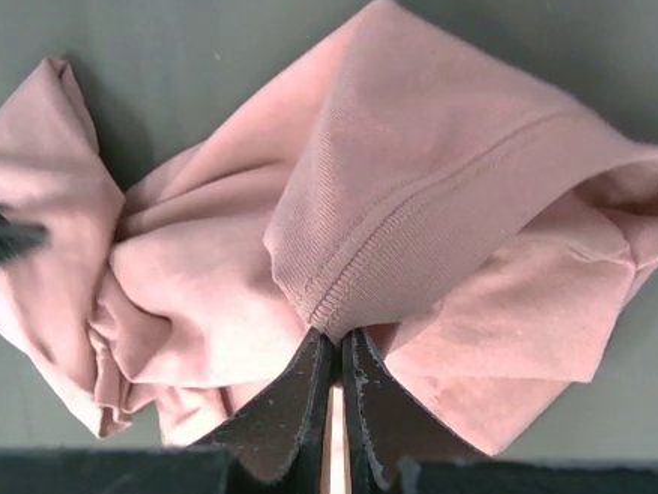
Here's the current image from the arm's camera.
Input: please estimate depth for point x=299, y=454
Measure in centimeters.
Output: 7.2
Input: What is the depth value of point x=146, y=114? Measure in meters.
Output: 0.299
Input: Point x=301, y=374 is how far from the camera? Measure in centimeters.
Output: 10.7
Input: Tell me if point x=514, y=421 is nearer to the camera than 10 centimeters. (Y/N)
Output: N.
